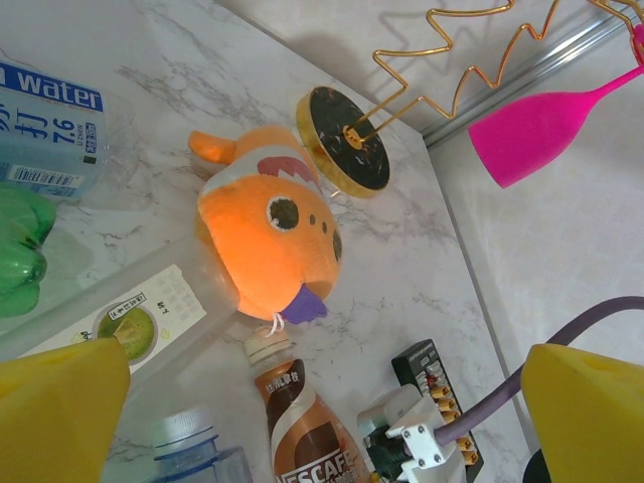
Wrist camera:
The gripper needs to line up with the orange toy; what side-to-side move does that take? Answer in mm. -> Left: 37 mm
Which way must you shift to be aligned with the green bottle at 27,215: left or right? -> Left
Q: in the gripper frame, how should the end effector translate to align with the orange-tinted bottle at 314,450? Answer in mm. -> Left: 6 mm / down: 148 mm
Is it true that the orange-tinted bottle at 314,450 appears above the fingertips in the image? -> No
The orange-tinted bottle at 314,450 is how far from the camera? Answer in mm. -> Roughly 229 mm
